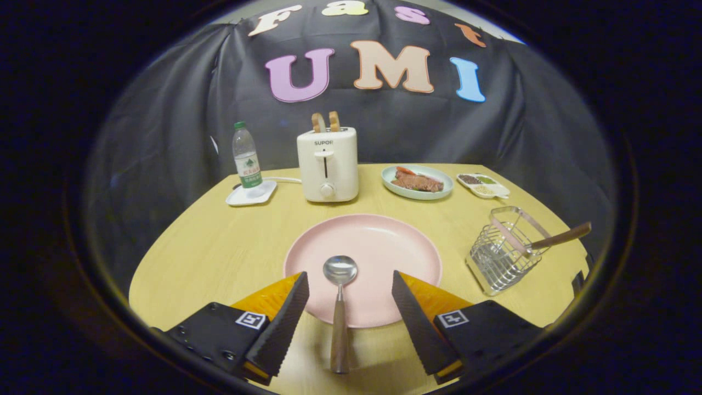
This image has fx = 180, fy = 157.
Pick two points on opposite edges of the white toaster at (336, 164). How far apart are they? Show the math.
Physical size ≈ 12.4 cm
Edges: (299, 166), (357, 164)
Size in pixels = √((357 - 299)² + (166 - 164)²) = 58 px
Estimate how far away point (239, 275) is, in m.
0.213
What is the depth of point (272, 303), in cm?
8.7
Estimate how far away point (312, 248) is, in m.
0.265
